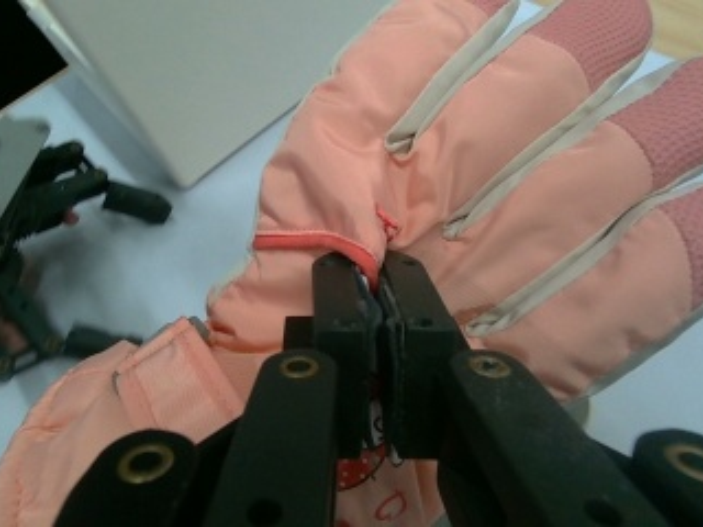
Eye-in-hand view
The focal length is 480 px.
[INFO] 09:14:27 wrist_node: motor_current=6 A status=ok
Operator: The glove at pixel <539, 198> and the spot at <403, 113>: distance?
Robot: 3.3 cm
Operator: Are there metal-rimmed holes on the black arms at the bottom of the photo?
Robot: Yes, there are.
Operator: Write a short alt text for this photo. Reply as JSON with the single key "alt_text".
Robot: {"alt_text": "A black robot gripper pinching a padded peach-pink glove on a pale surface"}
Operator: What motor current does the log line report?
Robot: The log line reports a motor current of 6 A.
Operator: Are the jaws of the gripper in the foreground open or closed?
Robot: The jaws are closed, or very nearly so, with fabric pinched between them.
